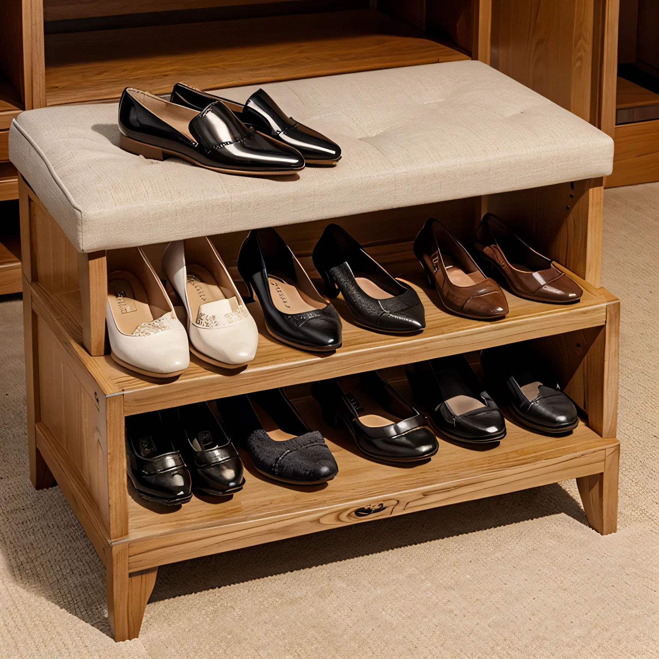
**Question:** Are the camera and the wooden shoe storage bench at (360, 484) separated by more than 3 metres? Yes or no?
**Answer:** no

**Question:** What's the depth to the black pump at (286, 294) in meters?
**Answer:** 1.76

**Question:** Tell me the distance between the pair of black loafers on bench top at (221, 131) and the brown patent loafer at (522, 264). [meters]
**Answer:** 0.45

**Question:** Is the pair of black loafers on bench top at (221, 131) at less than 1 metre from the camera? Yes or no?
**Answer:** no

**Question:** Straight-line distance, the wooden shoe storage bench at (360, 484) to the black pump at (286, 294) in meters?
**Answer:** 0.25

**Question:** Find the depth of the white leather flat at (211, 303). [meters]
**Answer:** 1.66

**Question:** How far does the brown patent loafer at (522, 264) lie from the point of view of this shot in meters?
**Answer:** 1.83

